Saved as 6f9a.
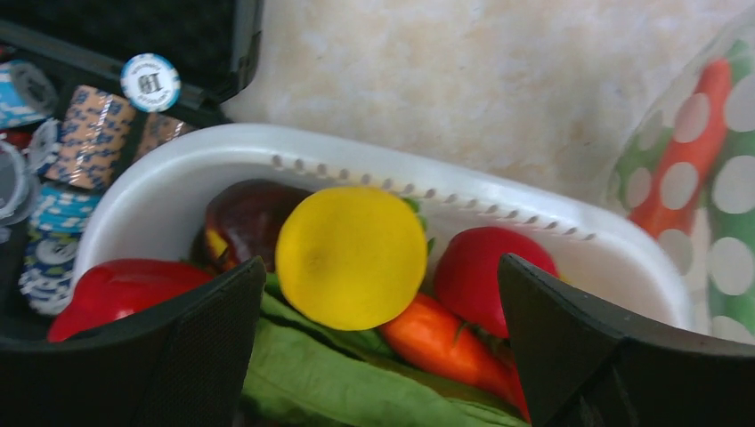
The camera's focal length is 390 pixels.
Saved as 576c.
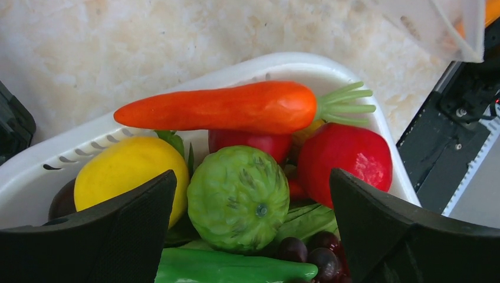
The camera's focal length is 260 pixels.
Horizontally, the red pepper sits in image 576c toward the right.
